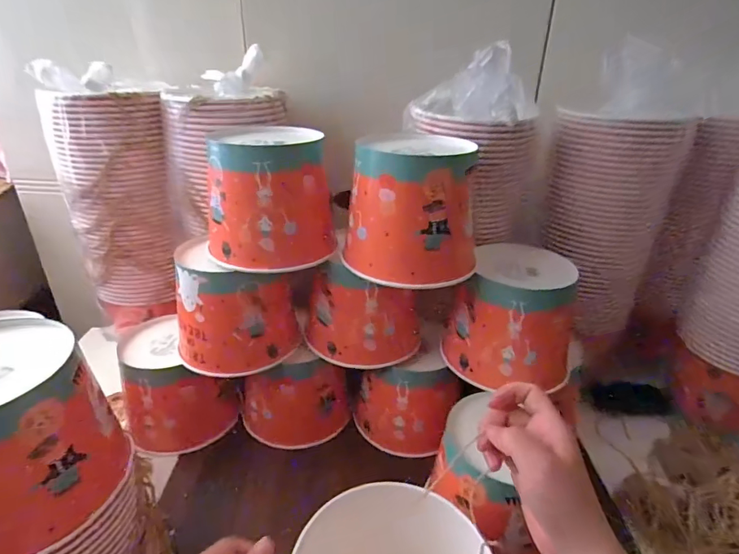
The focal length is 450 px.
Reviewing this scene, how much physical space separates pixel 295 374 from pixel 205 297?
0.17m

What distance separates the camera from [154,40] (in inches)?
67.55

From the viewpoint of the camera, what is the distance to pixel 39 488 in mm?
339

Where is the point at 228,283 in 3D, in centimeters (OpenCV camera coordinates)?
(-16.2, 0.7, 51.1)

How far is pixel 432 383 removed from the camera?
58.8cm

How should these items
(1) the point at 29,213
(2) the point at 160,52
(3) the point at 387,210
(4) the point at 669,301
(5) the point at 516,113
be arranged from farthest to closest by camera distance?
(2) the point at 160,52
(1) the point at 29,213
(4) the point at 669,301
(5) the point at 516,113
(3) the point at 387,210

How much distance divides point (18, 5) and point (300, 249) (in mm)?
1441

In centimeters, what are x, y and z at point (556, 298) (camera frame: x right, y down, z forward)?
(20.9, 2.4, 50.0)

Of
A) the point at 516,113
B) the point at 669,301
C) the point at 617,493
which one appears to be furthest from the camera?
the point at 669,301

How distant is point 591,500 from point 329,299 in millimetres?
347

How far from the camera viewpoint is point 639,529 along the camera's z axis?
545mm

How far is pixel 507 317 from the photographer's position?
50.3 cm

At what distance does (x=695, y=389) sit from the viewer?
0.67 metres

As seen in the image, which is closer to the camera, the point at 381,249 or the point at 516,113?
the point at 381,249

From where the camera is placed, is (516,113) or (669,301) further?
(669,301)

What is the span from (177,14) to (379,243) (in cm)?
174.0

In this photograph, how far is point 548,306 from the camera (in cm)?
49.9

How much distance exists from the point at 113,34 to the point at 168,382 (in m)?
1.60

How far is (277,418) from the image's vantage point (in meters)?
0.63

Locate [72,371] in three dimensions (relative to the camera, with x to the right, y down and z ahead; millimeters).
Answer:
(-239, 77, 358)

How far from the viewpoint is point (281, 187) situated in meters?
0.48

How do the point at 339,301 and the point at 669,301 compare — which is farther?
the point at 669,301

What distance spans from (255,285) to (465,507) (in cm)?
33.0
